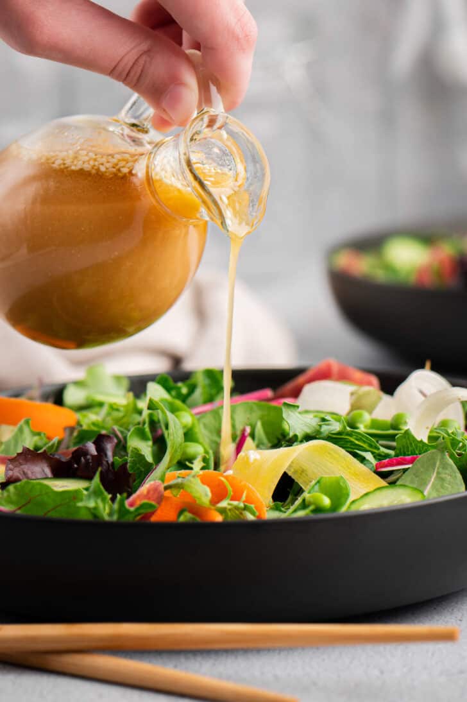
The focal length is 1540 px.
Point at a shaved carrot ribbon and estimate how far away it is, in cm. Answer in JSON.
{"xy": [303, 468], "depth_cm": 67.8}
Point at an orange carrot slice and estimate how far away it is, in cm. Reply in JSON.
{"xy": [221, 488], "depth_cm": 64.9}
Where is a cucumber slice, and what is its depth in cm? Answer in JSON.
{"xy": [386, 498], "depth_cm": 64.4}
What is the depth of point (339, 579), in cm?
60.9
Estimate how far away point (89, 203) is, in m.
0.687
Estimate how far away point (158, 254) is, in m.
0.704
